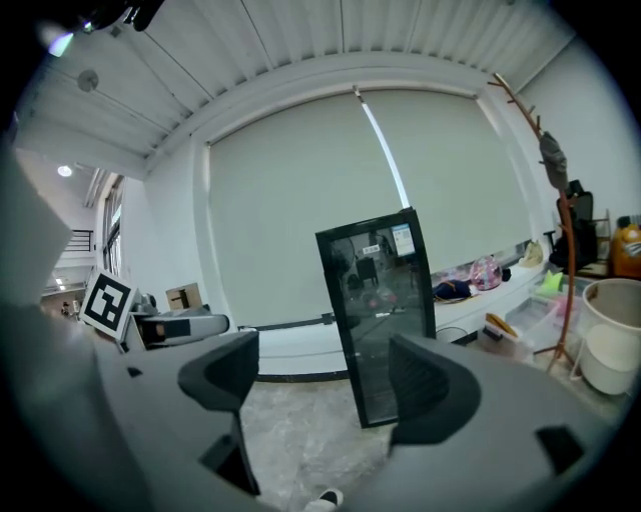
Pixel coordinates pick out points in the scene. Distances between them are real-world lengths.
The straight-line distance between the spot at column 416, row 226 and the spot at column 458, row 219 is 40 inches.
In the comparison between the spot at column 458, row 219 and the spot at column 416, row 226, the closer to the camera is the spot at column 416, row 226.
The camera sees the spot at column 337, row 359 at a depth of 39 inches.
The range offset of the spot at column 203, row 138 beyond the spot at column 289, row 377 is 6 inches.
Of the spot at column 201, row 173 and the spot at column 397, row 253, the shallower in depth is the spot at column 397, row 253.
The estimated distance from the spot at column 201, row 173 to the spot at column 397, row 253 is 75 inches.
The real-world distance between the spot at column 203, row 138 and the spot at column 289, row 377 is approximately 102 inches.
